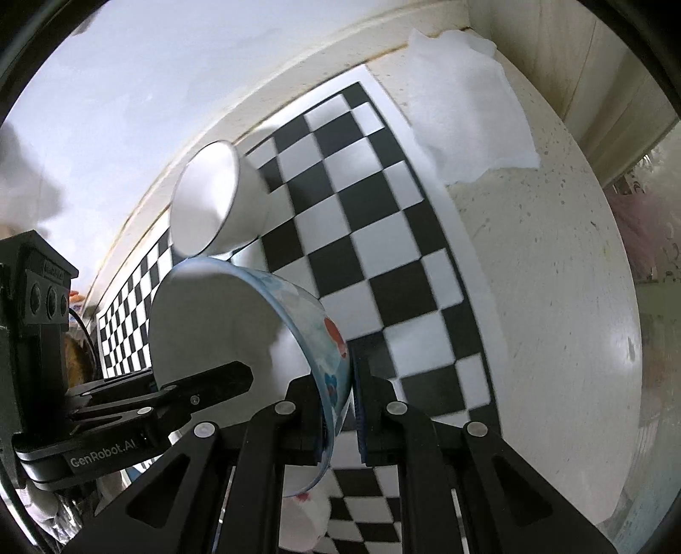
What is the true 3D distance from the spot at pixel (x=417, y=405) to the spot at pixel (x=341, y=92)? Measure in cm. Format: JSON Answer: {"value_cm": 29}
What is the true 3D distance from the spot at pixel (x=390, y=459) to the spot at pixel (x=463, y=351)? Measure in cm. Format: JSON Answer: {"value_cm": 12}
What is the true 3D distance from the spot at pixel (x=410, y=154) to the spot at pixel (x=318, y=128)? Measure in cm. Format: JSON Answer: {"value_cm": 10}
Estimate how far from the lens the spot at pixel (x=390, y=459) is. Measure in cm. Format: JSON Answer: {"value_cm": 6}
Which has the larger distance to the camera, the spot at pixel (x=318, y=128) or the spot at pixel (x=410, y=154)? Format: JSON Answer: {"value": "spot at pixel (x=318, y=128)"}
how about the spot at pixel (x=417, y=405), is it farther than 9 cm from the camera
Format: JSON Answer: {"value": true}
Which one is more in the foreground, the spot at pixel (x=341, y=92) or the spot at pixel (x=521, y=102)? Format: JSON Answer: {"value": "spot at pixel (x=521, y=102)"}
